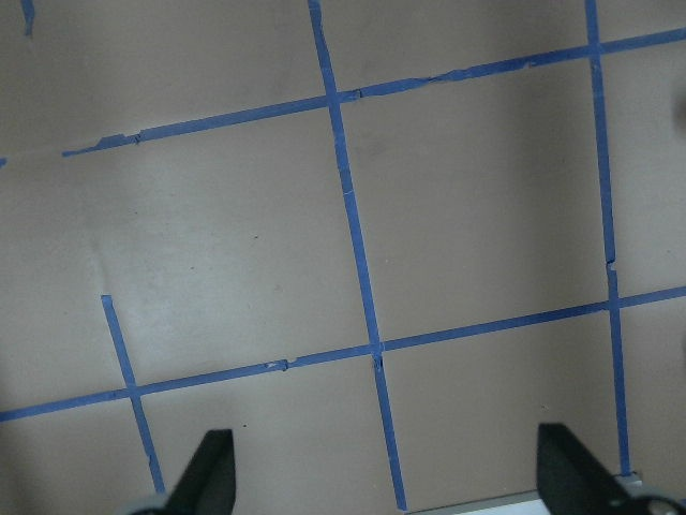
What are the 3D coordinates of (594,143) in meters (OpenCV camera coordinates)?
(0.231, -0.106, 0.462)

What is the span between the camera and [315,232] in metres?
0.47

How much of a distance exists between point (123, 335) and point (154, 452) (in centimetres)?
12.9

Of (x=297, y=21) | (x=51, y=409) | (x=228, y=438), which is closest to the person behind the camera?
(x=228, y=438)

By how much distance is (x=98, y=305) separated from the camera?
48.2cm

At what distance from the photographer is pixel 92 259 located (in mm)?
473

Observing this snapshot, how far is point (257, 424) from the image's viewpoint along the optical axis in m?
0.51

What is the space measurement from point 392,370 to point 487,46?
317 mm

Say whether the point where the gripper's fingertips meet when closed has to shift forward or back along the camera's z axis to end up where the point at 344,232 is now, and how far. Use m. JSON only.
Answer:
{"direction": "forward", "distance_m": 0.313}

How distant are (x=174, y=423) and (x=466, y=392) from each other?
0.30 meters

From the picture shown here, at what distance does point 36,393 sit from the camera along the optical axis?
0.50m

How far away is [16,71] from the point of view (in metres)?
0.44

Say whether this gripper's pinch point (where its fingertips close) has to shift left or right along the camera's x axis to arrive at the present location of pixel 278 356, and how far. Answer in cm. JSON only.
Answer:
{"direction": "left", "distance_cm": 7.9}

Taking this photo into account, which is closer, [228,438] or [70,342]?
[228,438]

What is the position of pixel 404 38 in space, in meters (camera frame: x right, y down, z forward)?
(0.052, -0.194, 0.440)

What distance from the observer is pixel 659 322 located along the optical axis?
19.61 inches

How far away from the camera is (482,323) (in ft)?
1.62

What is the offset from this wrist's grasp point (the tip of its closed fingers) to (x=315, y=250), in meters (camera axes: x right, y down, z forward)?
(-0.040, -0.064, 0.316)

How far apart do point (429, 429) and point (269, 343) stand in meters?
0.19

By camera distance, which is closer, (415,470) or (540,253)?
(540,253)

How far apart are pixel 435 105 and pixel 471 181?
0.08 metres

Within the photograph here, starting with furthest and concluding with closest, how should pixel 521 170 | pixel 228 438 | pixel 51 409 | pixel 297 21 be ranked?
pixel 51 409, pixel 521 170, pixel 297 21, pixel 228 438

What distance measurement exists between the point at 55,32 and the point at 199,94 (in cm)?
13.4

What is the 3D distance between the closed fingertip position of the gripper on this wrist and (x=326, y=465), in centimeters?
39.7

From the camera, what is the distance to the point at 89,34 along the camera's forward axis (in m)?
0.43

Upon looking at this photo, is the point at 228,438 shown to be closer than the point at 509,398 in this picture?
Yes

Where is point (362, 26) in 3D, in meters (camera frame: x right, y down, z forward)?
(0.015, -0.203, 0.437)
